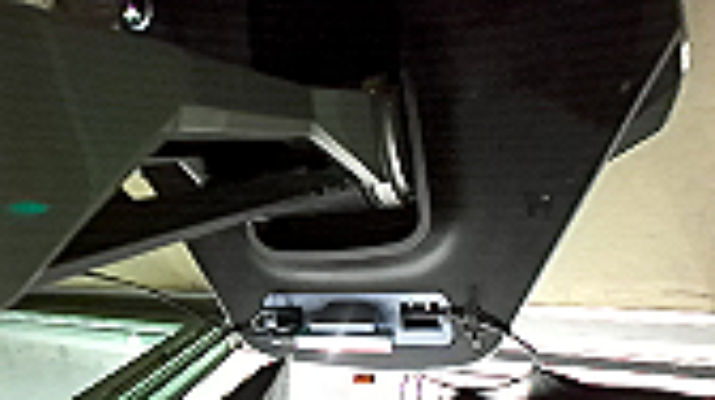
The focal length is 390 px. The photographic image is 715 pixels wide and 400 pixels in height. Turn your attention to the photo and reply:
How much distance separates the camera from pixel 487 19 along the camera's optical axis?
351mm

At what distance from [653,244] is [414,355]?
471 millimetres

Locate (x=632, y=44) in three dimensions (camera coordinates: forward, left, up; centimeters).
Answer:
(33.5, -24.0, 13.6)

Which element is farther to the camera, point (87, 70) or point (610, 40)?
point (610, 40)

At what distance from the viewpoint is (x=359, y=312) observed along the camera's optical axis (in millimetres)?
450

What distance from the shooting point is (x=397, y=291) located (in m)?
0.432

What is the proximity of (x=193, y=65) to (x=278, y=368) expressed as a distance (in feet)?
0.369

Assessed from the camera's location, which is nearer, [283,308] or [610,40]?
[610,40]

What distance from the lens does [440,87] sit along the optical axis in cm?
39.3

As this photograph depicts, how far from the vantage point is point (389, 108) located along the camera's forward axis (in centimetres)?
31.0

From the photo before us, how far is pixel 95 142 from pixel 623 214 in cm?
72.6

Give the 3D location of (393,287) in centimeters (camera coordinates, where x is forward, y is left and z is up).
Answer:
(43.2, -4.1, -9.8)

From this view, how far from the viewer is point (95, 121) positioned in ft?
0.410

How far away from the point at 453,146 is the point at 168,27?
38.2 centimetres

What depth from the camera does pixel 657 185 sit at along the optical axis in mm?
603

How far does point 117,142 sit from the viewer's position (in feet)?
0.408

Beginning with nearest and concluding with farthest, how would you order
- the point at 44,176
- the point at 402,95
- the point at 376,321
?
the point at 44,176, the point at 402,95, the point at 376,321

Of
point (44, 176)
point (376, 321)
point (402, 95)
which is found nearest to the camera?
point (44, 176)

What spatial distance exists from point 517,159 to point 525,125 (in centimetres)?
3.4

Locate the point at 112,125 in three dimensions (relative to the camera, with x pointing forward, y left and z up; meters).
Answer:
(0.127, 0.081, 0.025)

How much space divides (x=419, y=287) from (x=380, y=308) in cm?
5.4

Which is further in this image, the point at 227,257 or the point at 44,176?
the point at 227,257

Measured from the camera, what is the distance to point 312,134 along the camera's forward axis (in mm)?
255
